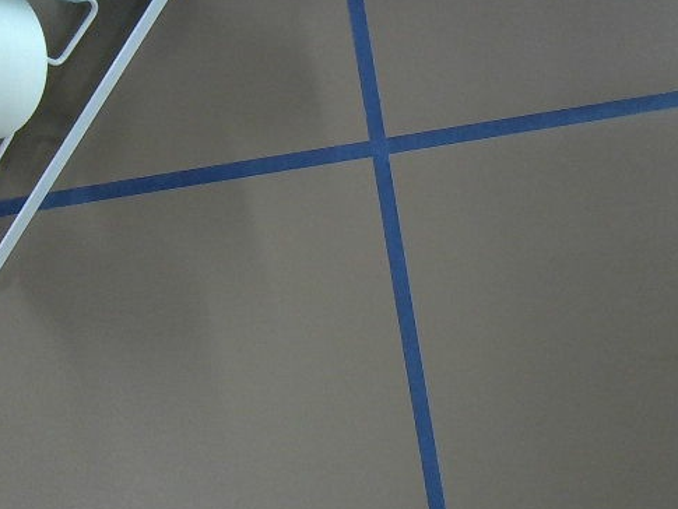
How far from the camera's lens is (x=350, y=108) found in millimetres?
396

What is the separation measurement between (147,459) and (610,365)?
0.288 metres

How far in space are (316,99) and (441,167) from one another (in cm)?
8.6

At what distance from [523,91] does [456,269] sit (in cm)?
11.6

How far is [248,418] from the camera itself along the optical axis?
15.74 inches

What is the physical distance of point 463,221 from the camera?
1.291ft

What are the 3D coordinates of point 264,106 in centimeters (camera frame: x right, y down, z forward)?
(-4.5, -9.0, 39.9)

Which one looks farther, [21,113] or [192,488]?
[192,488]

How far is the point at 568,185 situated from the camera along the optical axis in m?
0.390

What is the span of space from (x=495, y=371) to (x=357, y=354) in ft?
0.279

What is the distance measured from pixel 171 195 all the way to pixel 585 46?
0.268m

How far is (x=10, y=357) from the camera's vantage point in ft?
1.333

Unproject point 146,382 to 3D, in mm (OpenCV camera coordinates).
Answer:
(-117, 78, 403)

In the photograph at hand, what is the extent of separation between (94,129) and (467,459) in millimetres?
304

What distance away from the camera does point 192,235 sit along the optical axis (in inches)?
15.79

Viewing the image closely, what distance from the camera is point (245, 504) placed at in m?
0.400

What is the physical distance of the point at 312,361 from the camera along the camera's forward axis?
39.8 cm

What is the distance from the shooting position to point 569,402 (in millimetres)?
390

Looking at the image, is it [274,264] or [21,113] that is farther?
[274,264]

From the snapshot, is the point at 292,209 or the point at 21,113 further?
the point at 292,209

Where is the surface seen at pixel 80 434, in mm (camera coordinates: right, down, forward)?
(-158, 110, 405)
